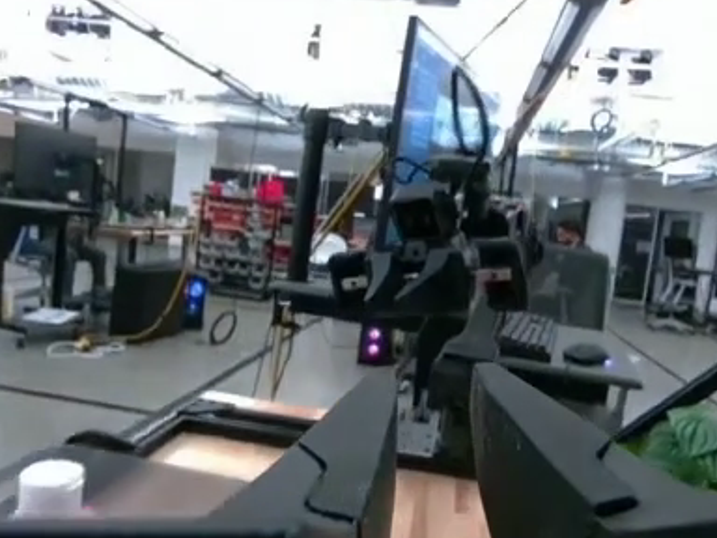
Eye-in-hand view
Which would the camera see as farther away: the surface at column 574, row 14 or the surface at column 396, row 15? The surface at column 396, row 15
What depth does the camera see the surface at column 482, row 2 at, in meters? 4.58 m
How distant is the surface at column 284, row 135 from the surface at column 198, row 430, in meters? 5.18 m
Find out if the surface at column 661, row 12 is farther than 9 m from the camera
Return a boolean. False
